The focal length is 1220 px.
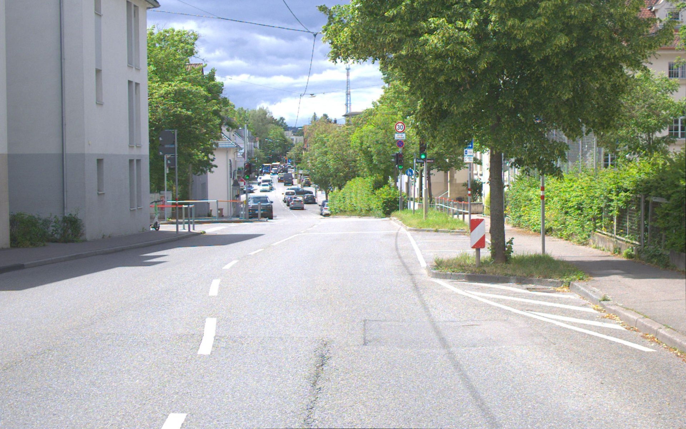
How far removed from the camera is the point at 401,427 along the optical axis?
8.04 m

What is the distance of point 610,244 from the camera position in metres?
27.1

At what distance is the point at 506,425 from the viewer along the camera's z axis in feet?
26.6

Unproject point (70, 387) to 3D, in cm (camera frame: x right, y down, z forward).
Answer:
(-211, 138, 957)

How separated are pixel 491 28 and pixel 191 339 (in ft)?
31.6

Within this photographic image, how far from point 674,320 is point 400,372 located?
13.8 feet

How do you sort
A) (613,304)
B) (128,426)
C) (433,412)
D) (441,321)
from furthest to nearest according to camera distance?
(613,304)
(441,321)
(433,412)
(128,426)

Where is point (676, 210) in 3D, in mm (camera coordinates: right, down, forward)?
(5873, 9, 21410)

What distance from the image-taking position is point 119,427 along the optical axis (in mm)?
7921

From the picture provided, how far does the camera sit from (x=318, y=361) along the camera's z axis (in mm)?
11012

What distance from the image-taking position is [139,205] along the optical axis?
143 feet

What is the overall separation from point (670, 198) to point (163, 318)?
11.0 metres

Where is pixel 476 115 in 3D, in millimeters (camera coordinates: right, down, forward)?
(2394, -1658, 21571)

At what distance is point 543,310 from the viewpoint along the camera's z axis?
15590 millimetres

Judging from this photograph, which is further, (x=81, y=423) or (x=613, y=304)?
(x=613, y=304)

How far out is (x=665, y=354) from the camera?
37.5 feet

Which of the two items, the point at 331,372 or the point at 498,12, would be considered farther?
the point at 498,12

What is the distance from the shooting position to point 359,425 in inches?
321

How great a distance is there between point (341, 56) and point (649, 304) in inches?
347

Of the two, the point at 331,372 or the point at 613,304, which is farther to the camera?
the point at 613,304

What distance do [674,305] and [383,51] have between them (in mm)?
8163

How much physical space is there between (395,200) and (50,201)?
31.3 metres

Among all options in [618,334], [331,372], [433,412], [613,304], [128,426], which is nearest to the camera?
[128,426]
